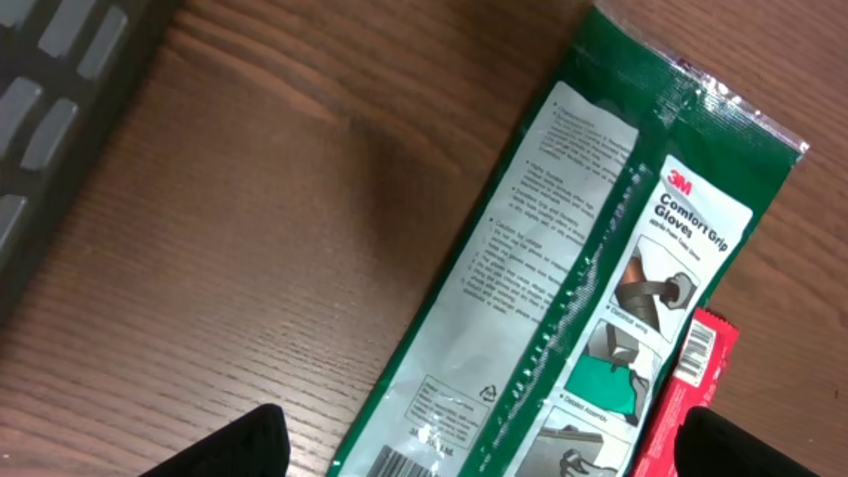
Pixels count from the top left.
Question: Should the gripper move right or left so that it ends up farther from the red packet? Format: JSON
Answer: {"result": "left"}

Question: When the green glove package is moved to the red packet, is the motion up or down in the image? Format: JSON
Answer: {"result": "down"}

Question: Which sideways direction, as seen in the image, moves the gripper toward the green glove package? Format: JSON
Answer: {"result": "right"}

